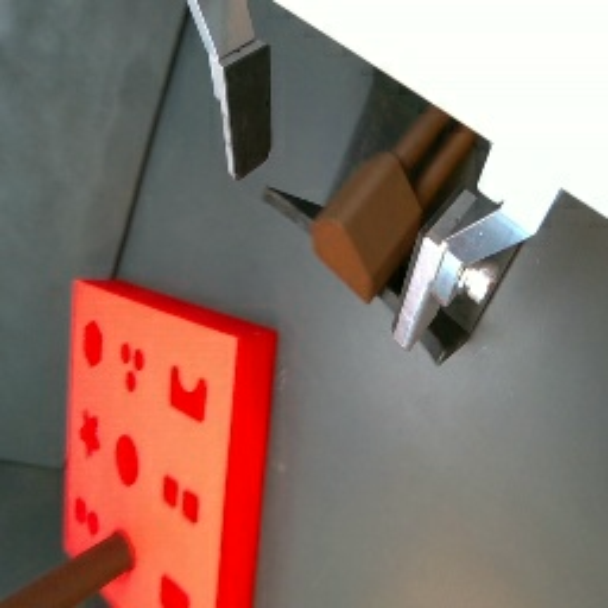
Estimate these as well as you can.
The surface at (364, 262) and the surface at (454, 590): which of them is farther from the lens?
[A] the surface at (364, 262)
[B] the surface at (454, 590)
-> [B]
What's the distance to the surface at (378, 41) from the camera position?
[A] 3.2 inches
[B] 1.5 inches
-> [A]
What's the distance to the surface at (333, 459) from the camera position?
[A] 11.1 inches
[B] 23.0 inches
[C] 99.4 inches
[D] 47.8 inches
-> [A]
Along the viewing direction, how far away is the surface at (39, 122)?
[A] 4.1 inches
[B] 14.0 inches
[C] 7.6 inches
-> [B]
Between the surface at (260, 74) and the surface at (333, 459), what's the distance?
[A] 8.5 inches
[B] 4.9 inches
[C] 2.8 inches
[D] 15.0 inches
-> [A]
Please tell me whether the surface at (260, 74) or the surface at (36, 338) is farther from the camera.
[A] the surface at (260, 74)
[B] the surface at (36, 338)
-> [B]
How far are the surface at (364, 262) and the surface at (39, 122) from each other?
[A] 7.3 inches
[B] 14.0 inches
[C] 3.8 inches
-> [B]
Quick check: how far is the surface at (454, 590) from the surface at (378, 41)?
[A] 4.6 inches
[B] 9.9 inches
-> [B]
